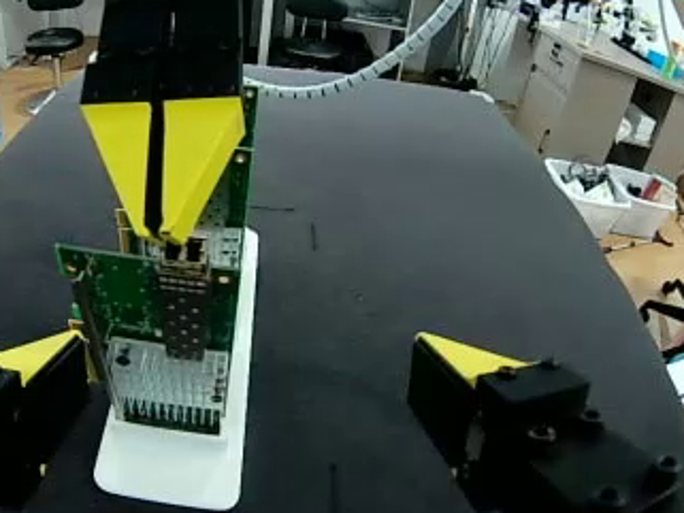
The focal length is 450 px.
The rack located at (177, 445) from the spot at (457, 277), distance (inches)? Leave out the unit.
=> 10.5
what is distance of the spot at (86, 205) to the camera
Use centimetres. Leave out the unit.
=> 35.7
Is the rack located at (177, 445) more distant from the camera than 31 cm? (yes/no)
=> no
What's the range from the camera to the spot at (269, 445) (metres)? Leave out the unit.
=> 0.249
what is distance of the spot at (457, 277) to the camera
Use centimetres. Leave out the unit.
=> 39.3
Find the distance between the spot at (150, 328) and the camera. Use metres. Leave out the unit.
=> 0.157
